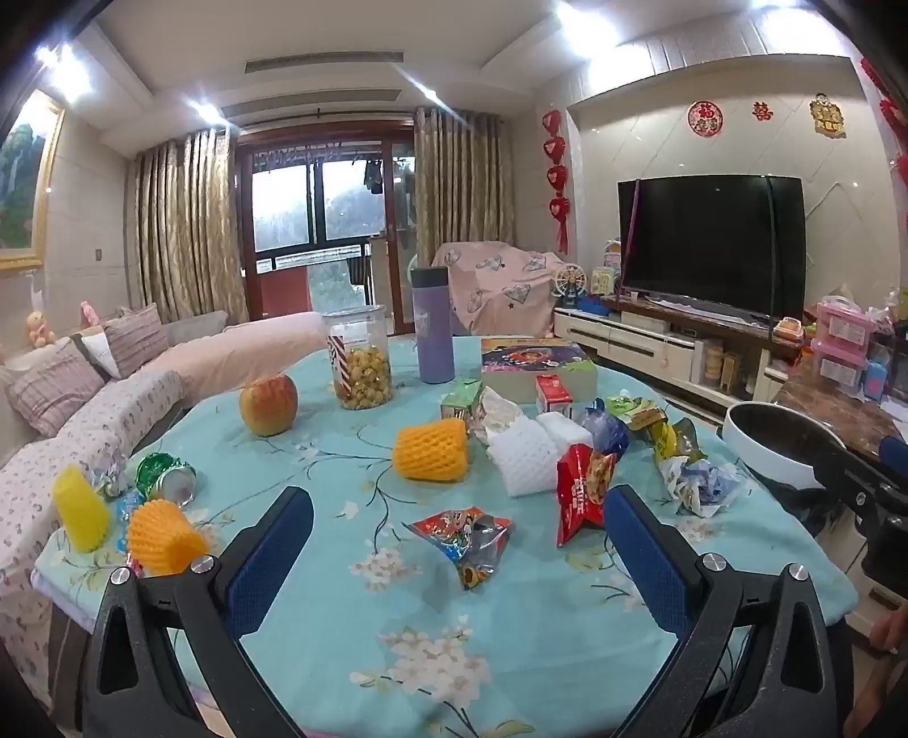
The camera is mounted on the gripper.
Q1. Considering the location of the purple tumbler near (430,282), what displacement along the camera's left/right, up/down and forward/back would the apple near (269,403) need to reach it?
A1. 9.0 inches right, 7.7 inches up, 4.0 inches forward.

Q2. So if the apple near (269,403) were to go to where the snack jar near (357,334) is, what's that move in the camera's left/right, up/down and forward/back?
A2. 4.7 inches right, 4.1 inches up, 2.4 inches forward.

